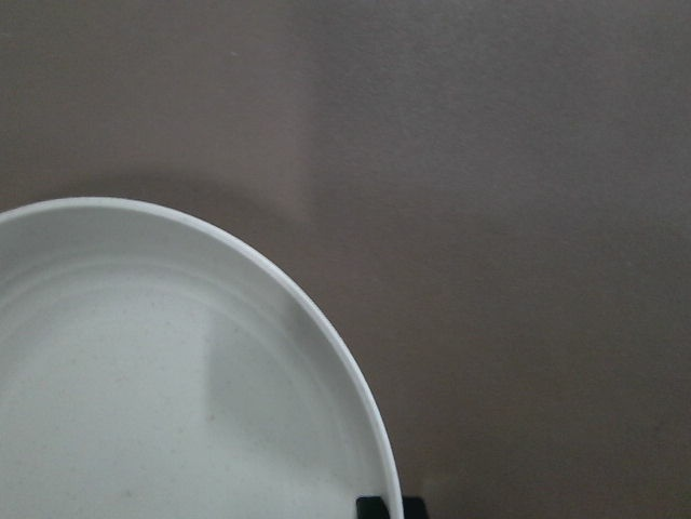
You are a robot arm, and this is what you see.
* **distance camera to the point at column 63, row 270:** 18.1cm
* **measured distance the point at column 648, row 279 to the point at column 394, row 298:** 9.3cm
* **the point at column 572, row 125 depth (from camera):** 18.6cm
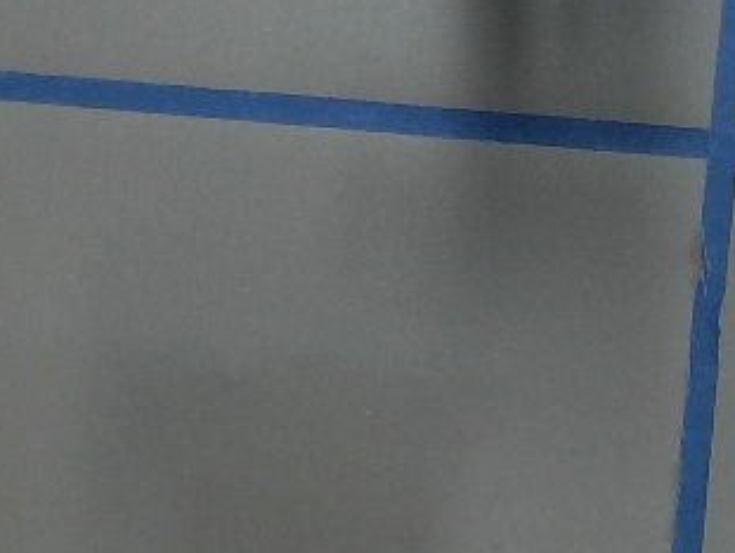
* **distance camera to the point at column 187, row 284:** 38.6cm
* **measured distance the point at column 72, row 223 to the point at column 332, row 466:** 12.2cm
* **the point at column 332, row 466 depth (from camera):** 37.4cm
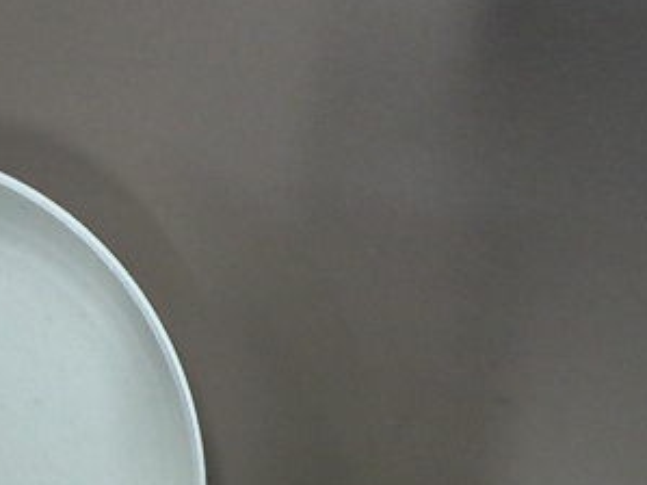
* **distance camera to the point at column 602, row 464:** 30.9cm
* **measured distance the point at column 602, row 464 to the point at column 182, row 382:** 13.4cm
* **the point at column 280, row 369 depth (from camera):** 33.2cm
